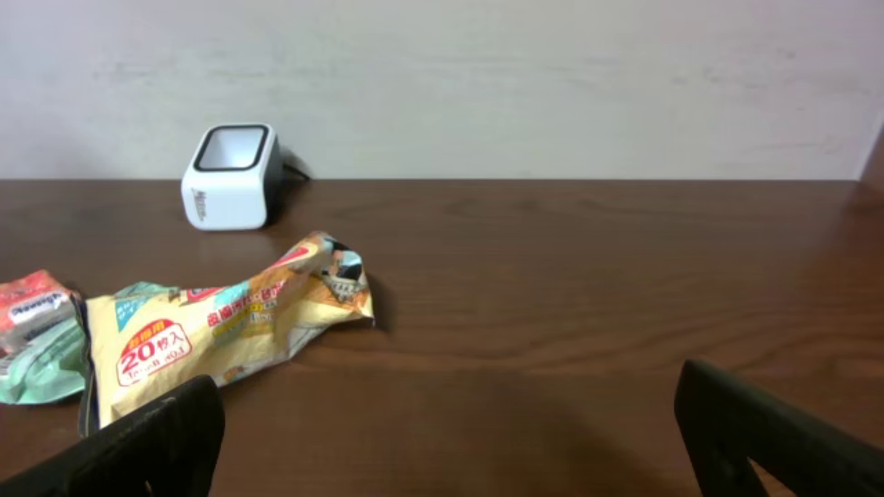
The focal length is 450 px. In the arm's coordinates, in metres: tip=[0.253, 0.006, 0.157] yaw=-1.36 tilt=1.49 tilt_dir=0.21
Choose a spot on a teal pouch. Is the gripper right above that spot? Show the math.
Teal pouch: at (44, 370)
Going straight down, the gripper lands: below the picture
Offset right in the picture: about -0.252 m
Offset up in the picture: about 0.141 m
Picture right, in the arm's axes = (cos(yaw), sin(yaw)) = (cos(-1.36), sin(-1.36)) = (0.209, -0.978)
Picture up, in the arm's axes = (-sin(yaw), cos(yaw)) = (0.978, 0.209)
Move = offset right * picture right + offset up * picture up = -0.252 * (0.209, -0.978) + 0.141 * (0.978, 0.209) = (0.085, 0.276) m
Target = tip + move = (0.253, 0.006) + (0.085, 0.276) = (0.338, 0.282) m
Distance to move = sqrt(0.085^2 + 0.276^2) = 0.289 m
Lined up (within 0.02 m)? 0.289 >= 0.02, so no
